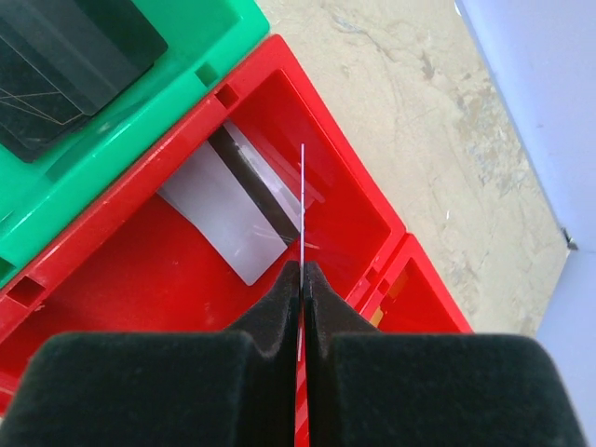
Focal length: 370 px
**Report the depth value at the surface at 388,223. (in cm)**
About 19.1 cm.

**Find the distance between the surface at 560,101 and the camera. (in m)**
About 0.379 m.

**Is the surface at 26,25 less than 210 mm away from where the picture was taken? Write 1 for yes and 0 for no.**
1

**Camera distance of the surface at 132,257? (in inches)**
About 7.5 in.

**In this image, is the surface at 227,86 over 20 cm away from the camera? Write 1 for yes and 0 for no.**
0

